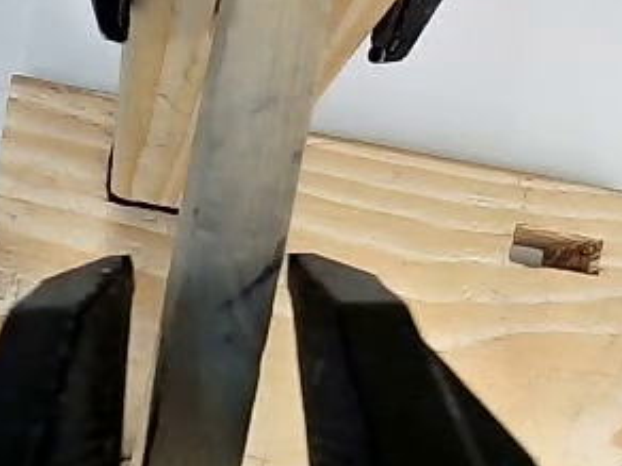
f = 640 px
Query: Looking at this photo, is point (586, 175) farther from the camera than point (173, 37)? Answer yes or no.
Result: yes
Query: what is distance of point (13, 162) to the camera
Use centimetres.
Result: ~17.3 cm
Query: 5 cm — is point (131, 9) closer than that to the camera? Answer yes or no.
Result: no
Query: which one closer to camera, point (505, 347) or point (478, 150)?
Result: point (505, 347)
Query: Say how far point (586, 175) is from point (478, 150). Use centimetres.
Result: ~5.1 cm
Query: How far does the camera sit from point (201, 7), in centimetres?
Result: ~9.6 cm
